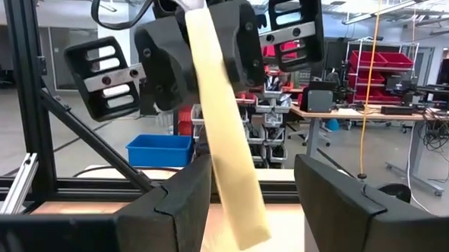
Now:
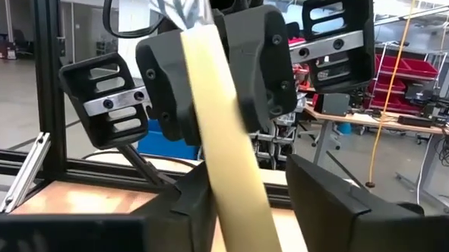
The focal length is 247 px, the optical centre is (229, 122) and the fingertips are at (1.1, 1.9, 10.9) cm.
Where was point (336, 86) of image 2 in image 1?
[297, 66]
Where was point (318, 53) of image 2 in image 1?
[281, 39]
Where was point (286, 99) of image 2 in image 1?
[257, 75]
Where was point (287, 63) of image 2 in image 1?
[257, 48]
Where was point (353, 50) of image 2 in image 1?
[308, 37]
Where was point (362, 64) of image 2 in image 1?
[316, 49]
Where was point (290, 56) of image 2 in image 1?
[259, 41]
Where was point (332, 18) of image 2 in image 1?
[291, 12]
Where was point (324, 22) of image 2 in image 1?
[285, 15]
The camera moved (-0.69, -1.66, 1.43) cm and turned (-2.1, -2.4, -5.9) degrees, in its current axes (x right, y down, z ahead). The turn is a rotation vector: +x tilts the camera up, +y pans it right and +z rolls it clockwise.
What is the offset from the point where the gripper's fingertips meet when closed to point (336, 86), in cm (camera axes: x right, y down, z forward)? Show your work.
Same point in image 1: (297, 66)
Lens distortion: small
With the camera's turn undone = (297, 66) rotated by (2.1, 2.4, 5.9) degrees = (315, 64)
Shift in y = 64 - 86 = -22 px
Pixels from centre = 64 - 122 = -58 px
Depth = (focal length × move down - pixels from centre × move ahead) / shift = (247 × (-1.66) - (-58) × 1.43) / (-22) = (-410.02 - (-82.94)) / (-22) = -327.08 / (-22) = 14.9 cm
Right of the camera = (x - centre x) × depth / focal length = (336 - 229) × 14.9 / 247 = 6.5 cm
Down from the camera = (y - centre y) × depth / focal length = (86 - 122) × 14.9 / 247 = -2.2 cm
From the fingertips = (right, down, depth) - fingertips = (6.5, -2.2, 14.9) - (1.1, 1.9, 10.9) = (5.4, -4.1, 4.0) cm
Between the fingers? no
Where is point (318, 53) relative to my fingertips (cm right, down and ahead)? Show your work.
Same point in image 1: (281, 39)
Lens distortion: small
With the camera's turn undone = (281, 39) rotated by (2.1, 2.4, 5.9) degrees = (302, 34)
Shift in y = 34 - 53 = -19 px
Pixels from centre = 34 - 122 = -88 px
Depth = (focal length × move down - pixels from centre × move ahead) / shift = (247 × (-1.66) - (-88) × 1.43) / (-19) = (-410.02 - (-125.84)) / (-19) = -284.18 / (-19) = 15.0 cm
Right of the camera = (x - centre x) × depth / focal length = (318 - 229) × 15.0 / 247 = 5.4 cm
Down from the camera = (y - centre y) × depth / focal length = (53 - 122) × 15.0 / 247 = -4.2 cm
From the fingertips = (right, down, depth) - fingertips = (5.4, -4.2, 15.0) - (1.1, 1.9, 10.9) = (4.3, -6.1, 4.1) cm
Between the fingers? no
